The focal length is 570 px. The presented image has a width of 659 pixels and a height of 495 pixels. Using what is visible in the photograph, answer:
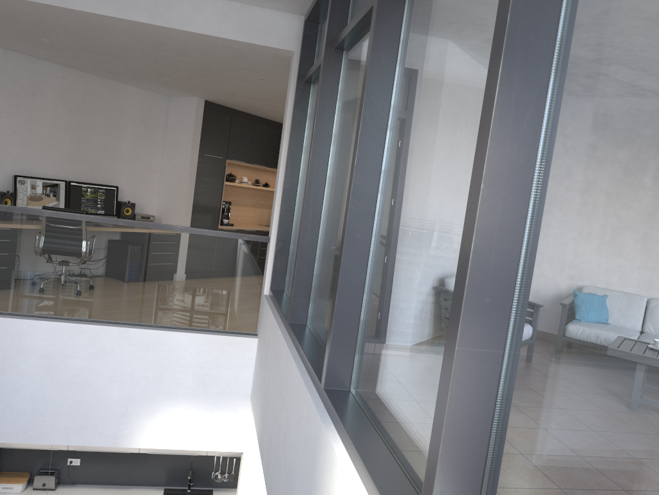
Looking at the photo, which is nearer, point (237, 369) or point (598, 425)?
point (598, 425)

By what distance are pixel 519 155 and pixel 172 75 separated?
6191mm

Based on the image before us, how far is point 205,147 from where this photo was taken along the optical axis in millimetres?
8542

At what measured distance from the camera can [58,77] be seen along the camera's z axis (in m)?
7.12

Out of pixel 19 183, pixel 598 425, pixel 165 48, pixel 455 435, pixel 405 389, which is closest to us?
pixel 598 425

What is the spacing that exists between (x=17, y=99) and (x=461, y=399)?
23.2ft

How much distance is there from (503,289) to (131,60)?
594 cm

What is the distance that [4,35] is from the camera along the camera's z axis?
583cm

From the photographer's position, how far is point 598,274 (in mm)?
1060

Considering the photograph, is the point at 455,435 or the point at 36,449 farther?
the point at 36,449

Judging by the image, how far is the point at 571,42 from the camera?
48.3 inches

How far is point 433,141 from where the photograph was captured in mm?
1953

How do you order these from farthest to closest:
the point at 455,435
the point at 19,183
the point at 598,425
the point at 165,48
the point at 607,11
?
the point at 19,183 > the point at 165,48 > the point at 455,435 > the point at 607,11 > the point at 598,425

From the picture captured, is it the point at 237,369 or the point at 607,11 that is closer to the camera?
the point at 607,11

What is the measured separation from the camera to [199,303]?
16.5 feet

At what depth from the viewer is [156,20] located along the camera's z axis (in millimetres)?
4604

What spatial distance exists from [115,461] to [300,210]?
15.7 ft

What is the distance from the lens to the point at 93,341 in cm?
478

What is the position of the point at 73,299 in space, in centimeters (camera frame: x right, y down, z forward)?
(-215, 44, 481)

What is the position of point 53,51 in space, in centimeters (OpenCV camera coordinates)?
(-305, -216, 630)

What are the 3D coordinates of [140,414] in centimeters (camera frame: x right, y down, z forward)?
(-163, 143, 492)

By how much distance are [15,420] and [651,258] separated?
5.11 metres

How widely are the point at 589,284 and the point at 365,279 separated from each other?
151 cm
